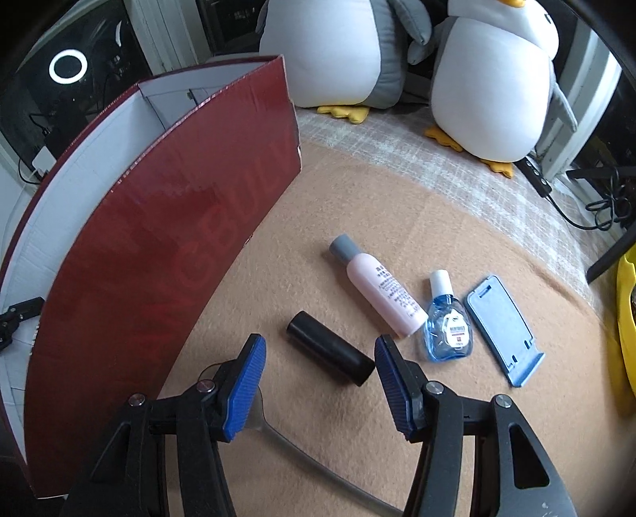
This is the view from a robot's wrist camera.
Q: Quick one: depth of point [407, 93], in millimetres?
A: ~244 mm
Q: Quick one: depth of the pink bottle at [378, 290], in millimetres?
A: ~132 mm
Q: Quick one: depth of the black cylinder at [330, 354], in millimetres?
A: ~125 mm
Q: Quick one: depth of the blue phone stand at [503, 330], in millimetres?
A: ~129 mm
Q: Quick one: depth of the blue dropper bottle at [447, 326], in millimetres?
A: ~123 mm
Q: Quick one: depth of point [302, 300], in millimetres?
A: ~151 mm
